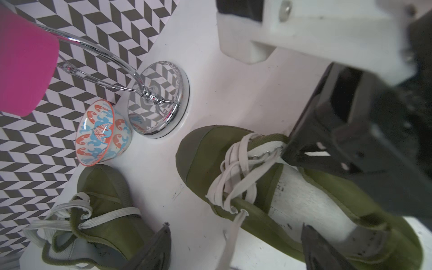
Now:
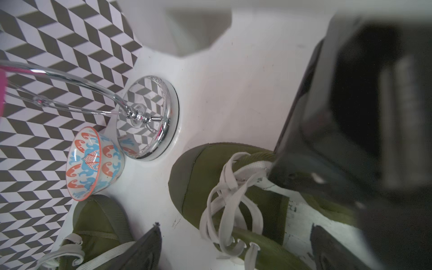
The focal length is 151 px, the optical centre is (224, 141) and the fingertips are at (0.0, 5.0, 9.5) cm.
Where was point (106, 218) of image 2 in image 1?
[111, 185]
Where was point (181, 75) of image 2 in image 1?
[194, 65]
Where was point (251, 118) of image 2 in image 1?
[253, 109]
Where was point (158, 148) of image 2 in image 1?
[165, 127]
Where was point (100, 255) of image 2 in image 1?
[106, 213]
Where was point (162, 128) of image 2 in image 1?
[172, 111]
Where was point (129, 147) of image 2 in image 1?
[138, 124]
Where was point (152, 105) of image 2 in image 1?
[161, 90]
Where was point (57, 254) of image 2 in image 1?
[68, 205]
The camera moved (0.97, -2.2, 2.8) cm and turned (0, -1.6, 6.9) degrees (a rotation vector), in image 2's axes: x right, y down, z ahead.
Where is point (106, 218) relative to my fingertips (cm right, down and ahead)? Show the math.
Same point in image 1: (111, 185)
Lens distortion: small
Corrected for the turn = (111, 185) rotated by (0, 1.6, -6.9) degrees = (123, 197)
Disparity in y = 197 - 218 = -21 px
Pixels from centre = 197 - 141 = 56 px
Depth = (focal length * move down - pixels from centre * move ahead) / disparity = (151 * (-2.2) - 56 * 2.8) / (-21) = (-332.2 - 156.8) / (-21) = -489 / (-21) = 23.3 cm
Right of the camera: about -18.5 cm
Down from the camera: about 11.2 cm
Offset = (right, down, depth) - fingertips = (-18.5, 11.2, 23.3) - (0.0, 5.0, 9.5) = (-18.5, 6.2, 13.8) cm
Between the fingers? no
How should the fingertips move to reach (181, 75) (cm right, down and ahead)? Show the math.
Same point in image 1: (194, 65)
Lens distortion: small
Corrected for the turn = (194, 65) rotated by (0, 1.6, -6.9) degrees = (190, 69)
Disparity in x = 190 - 181 = 9 px, too small to triangulate
Depth: about 26.4 cm
Right of the camera: about -7.7 cm
Down from the camera: about -10.9 cm
Offset = (right, down, depth) - fingertips = (-7.7, -10.9, 26.4) - (0.0, 5.0, 9.5) = (-7.7, -15.9, 16.9) cm
Between the fingers? no
